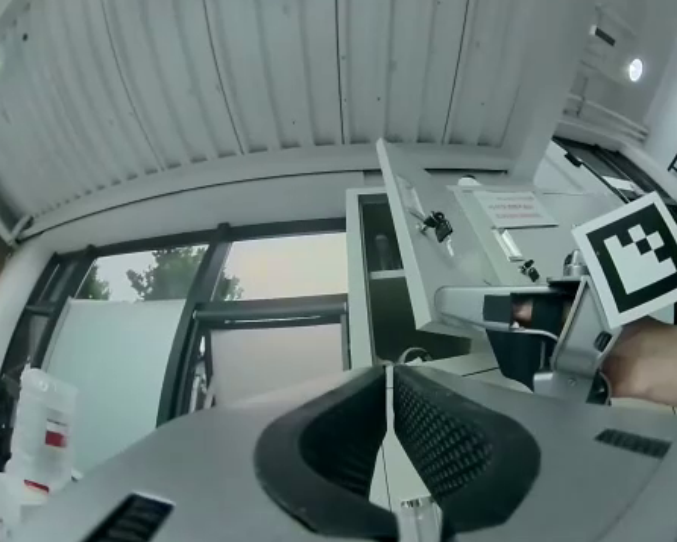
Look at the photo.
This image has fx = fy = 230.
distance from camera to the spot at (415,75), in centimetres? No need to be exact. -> 111 centimetres
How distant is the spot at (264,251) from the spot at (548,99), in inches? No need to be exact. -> 87 inches
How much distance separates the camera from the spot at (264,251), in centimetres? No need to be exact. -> 167 centimetres
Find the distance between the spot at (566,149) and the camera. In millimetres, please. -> 2392 millimetres
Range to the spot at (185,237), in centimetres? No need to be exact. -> 180 centimetres
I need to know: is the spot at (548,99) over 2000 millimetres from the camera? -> no
